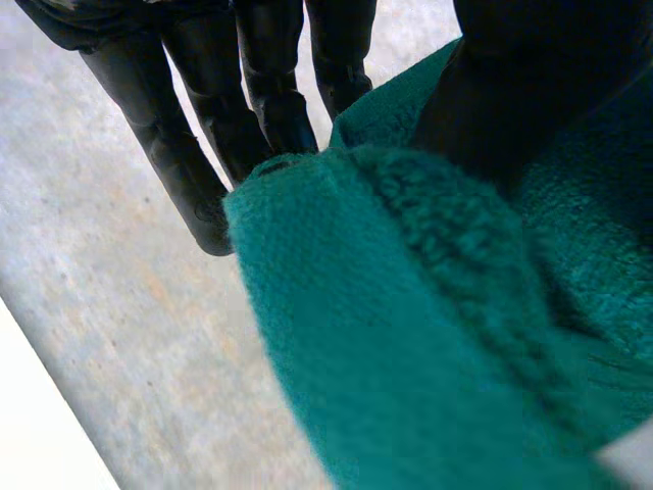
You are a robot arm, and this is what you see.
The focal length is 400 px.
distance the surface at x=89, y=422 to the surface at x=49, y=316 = 19.2 centimeters.
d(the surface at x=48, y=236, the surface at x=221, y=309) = 33.6 centimeters.
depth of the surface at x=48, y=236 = 70.5 centimeters.
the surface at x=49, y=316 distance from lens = 68.6 centimeters.
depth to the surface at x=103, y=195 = 72.0 centimeters.
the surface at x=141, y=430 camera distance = 66.9 centimeters.
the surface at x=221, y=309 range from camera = 70.4 centimeters.
